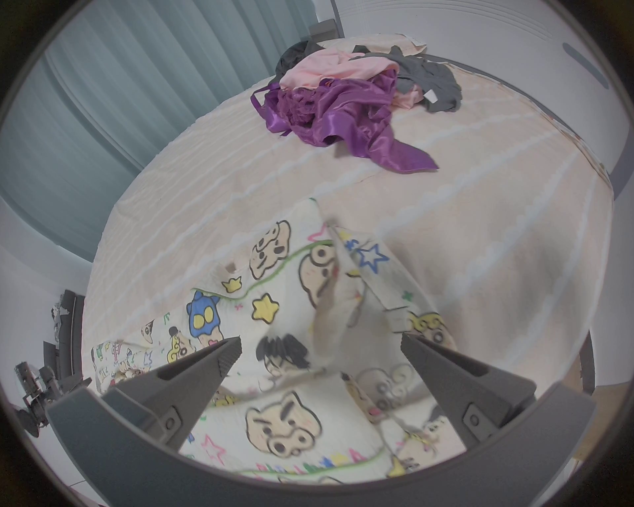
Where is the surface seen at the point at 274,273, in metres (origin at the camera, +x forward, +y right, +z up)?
(0.111, -0.028, -0.013)

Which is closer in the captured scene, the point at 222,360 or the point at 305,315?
the point at 222,360

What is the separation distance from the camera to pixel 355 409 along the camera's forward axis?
0.072m

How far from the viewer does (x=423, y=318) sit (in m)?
0.108

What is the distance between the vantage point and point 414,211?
0.145m

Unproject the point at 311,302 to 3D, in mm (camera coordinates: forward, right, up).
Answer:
(99, -3, -29)

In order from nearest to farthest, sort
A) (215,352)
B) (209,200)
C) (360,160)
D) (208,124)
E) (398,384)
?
(215,352)
(398,384)
(360,160)
(209,200)
(208,124)

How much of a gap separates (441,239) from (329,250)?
10.2 centimetres

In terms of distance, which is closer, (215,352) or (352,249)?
(215,352)

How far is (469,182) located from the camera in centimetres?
13.9

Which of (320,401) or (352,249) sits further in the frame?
(352,249)

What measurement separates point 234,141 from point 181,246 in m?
0.265

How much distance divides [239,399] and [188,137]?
933 millimetres

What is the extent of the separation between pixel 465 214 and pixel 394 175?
0.273 ft

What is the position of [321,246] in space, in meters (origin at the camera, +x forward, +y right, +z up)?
(0.107, 0.003, 0.004)

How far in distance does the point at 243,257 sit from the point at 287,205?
76mm

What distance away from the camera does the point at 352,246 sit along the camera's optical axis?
5.81 inches

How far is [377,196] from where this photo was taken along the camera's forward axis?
6.39 inches

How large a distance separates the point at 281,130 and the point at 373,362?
0.360 m

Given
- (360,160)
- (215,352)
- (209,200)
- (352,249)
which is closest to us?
(215,352)

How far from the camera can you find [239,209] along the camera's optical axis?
21.0 cm

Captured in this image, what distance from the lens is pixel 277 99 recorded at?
0.251 m

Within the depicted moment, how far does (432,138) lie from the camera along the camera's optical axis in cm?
17.7
